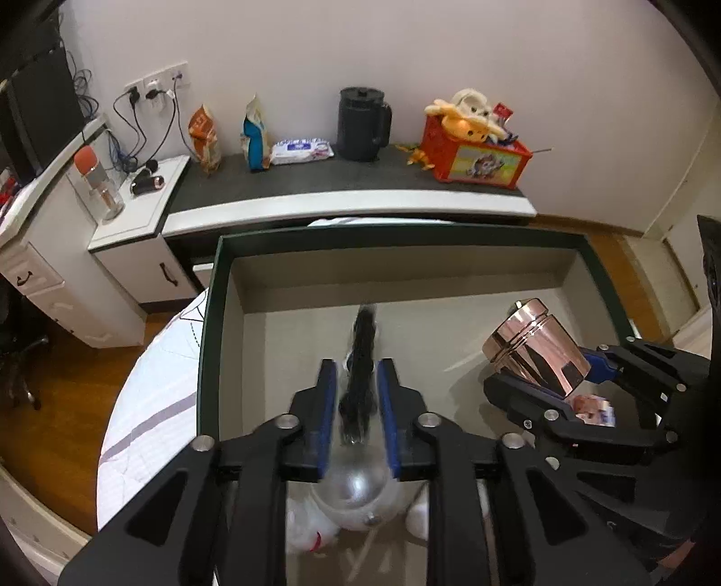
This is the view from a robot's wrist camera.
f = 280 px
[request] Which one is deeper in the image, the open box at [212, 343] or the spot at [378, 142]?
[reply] the spot at [378, 142]
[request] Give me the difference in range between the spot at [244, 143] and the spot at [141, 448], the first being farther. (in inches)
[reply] 22.0in
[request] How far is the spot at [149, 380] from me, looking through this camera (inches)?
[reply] 5.9in
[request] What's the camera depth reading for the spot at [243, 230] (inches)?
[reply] 26.7in
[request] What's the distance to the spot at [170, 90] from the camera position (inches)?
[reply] 20.9in
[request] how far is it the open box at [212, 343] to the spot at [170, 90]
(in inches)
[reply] 36.2in
